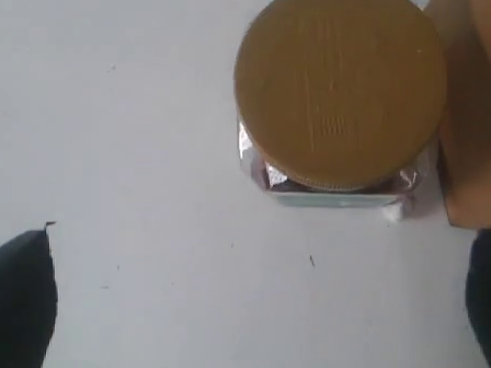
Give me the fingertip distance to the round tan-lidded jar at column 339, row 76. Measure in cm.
13.7 cm in a straight line.

